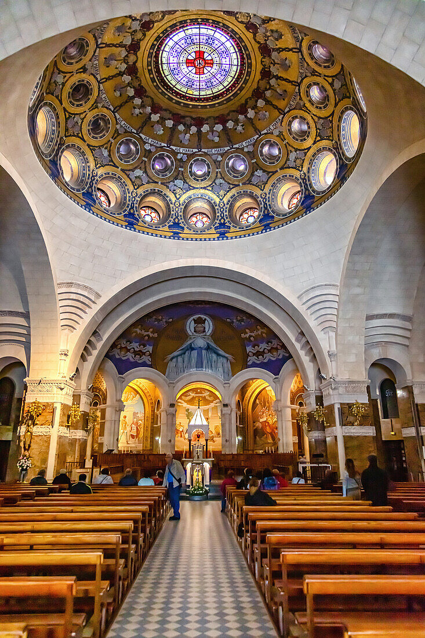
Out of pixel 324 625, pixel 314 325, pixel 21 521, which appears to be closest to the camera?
pixel 324 625

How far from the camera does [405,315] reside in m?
14.6

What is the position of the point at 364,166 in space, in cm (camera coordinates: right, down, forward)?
(443, -446, 1220)

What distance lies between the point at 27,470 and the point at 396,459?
13.1 meters

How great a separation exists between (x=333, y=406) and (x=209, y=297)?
7.62 m

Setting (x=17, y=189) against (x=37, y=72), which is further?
(x=17, y=189)

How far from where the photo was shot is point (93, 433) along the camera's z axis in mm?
21766

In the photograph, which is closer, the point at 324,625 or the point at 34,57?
the point at 324,625

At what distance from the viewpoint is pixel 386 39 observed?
5934 millimetres

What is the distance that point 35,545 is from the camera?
3.86 metres

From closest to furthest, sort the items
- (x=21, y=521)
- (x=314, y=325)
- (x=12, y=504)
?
(x=21, y=521), (x=12, y=504), (x=314, y=325)

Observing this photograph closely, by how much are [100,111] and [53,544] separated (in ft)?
49.2

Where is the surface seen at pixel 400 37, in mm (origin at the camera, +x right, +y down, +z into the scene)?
(2632, -3936, 5863)

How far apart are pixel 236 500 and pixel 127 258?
10909 millimetres

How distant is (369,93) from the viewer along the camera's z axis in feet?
29.9

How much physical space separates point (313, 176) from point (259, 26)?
5.18 m

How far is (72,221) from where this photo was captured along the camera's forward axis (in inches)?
577

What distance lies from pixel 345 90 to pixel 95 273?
1026cm

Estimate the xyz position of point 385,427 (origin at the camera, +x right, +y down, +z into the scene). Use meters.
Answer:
(6.59, 4.15, 15.97)

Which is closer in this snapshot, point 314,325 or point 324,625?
point 324,625

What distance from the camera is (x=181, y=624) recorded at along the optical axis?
12.6 ft

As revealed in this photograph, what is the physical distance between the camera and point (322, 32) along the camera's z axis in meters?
6.78

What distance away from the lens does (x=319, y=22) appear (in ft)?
19.8
